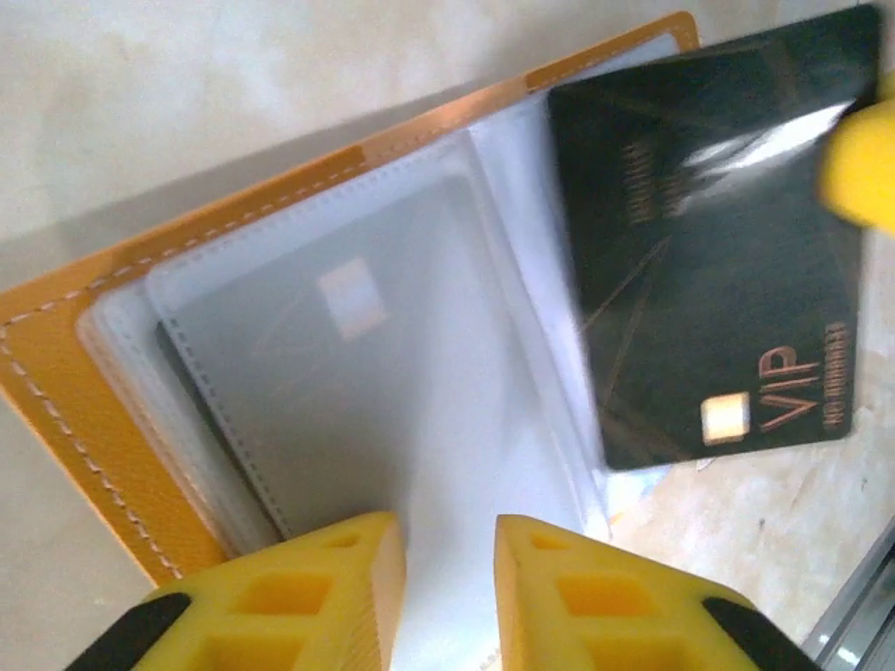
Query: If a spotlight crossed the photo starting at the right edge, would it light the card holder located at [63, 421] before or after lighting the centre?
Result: After.
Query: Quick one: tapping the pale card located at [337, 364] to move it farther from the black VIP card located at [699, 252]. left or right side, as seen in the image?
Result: Right.
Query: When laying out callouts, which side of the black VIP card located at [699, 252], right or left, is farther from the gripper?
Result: Right.
